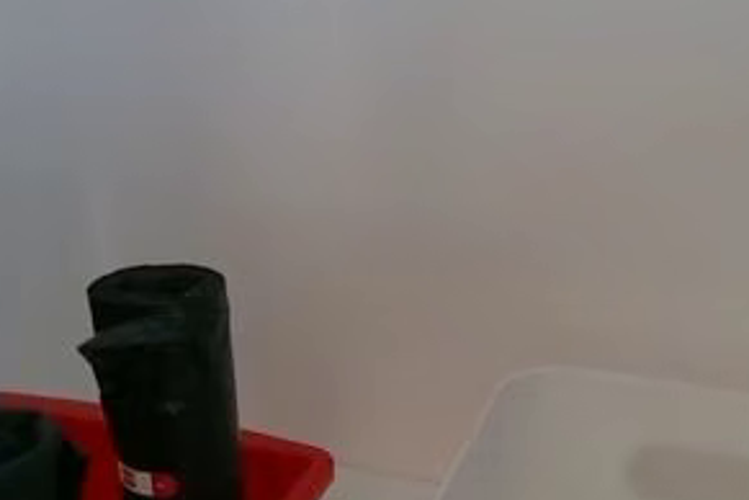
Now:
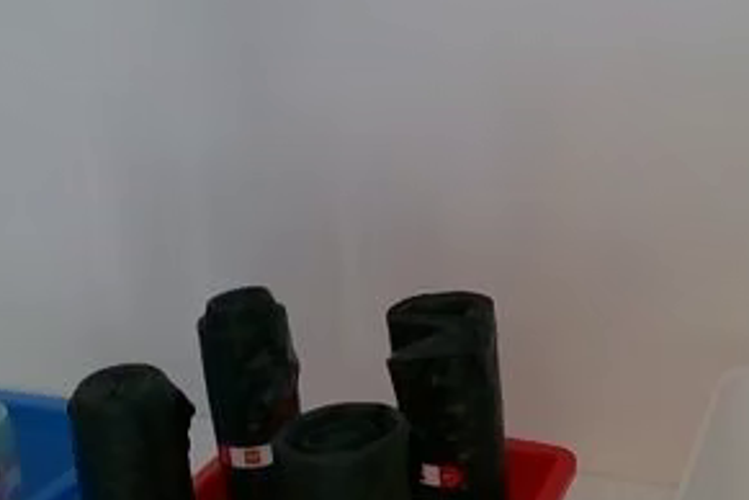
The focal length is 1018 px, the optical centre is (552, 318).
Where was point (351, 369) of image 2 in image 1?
hidden
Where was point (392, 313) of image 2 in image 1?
[96, 288]
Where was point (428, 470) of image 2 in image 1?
[138, 477]
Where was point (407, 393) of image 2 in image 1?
[111, 384]
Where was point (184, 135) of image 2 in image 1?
out of view
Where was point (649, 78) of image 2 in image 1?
[448, 26]
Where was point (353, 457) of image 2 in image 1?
out of view
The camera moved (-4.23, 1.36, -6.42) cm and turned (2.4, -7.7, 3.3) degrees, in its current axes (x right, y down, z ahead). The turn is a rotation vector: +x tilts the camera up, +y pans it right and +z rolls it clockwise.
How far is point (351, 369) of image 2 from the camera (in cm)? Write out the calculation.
In image 1: hidden, so can't triangulate
Depth ~ 64.3 cm
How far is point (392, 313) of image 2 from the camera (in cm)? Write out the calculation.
In image 1: (96, 288)
Lens distortion: small
Without the rotation = (96, 288) rotated by (-2.4, 7.7, -3.3) degrees = (252, 352)
Parallax in x = 252 - 392 = -140 px
Pixels from centre = 252 - 552 = -300 px
Depth = (focal length * move right - pixels from centre * move ahead) / parallax = (1018 * (-4.23) - (-300) * (-6.42)) / (-140) = (-4306.14 - 1926) / (-140) = -6232.14 / (-140) = 44.5 cm
